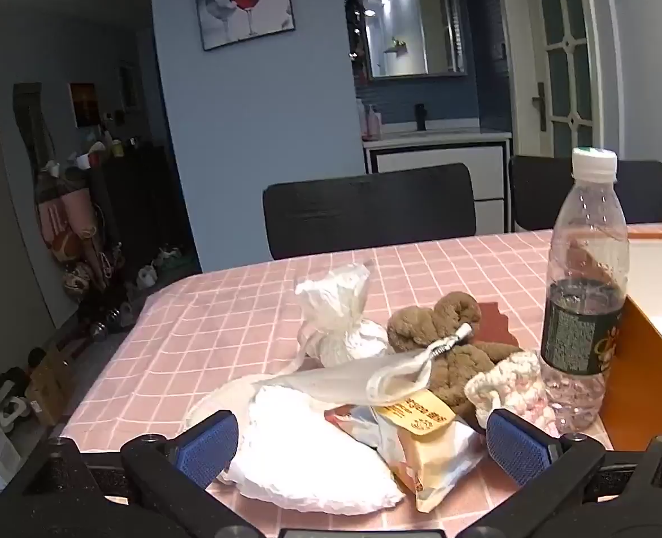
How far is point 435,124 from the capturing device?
8.158ft

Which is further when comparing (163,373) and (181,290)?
(181,290)

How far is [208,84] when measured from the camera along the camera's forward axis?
186.4 centimetres

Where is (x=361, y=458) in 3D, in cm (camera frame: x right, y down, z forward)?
(2.1, 13.6, 28.5)

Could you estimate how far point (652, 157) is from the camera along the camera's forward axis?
38.86 inches

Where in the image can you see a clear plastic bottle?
[586,299]

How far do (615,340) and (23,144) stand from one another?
3042 mm

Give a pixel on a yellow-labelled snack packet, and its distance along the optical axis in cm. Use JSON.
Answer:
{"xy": [428, 434], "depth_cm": 26.7}

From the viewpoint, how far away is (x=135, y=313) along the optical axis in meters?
2.606

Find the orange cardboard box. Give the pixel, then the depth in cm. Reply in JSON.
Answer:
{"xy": [660, 389], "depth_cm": 20.8}

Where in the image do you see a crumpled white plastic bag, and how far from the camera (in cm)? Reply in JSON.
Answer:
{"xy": [315, 463], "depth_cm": 26.9}

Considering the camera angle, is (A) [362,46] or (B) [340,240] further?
(A) [362,46]

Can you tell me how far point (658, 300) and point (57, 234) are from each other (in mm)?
3043

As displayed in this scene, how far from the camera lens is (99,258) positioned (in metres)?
2.618

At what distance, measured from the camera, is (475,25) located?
7.098 feet

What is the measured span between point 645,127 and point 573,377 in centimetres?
117.5

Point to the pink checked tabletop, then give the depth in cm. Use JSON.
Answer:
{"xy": [225, 310], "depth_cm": 63.4}

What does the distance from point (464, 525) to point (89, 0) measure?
3.859 meters

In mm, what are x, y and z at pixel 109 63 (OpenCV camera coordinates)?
(-2043, -1925, 3169)

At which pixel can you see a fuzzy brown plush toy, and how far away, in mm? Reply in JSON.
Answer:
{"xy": [445, 327], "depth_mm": 344}

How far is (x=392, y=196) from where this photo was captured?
816 millimetres

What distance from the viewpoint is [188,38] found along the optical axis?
69.49 inches

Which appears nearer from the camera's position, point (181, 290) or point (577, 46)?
point (181, 290)
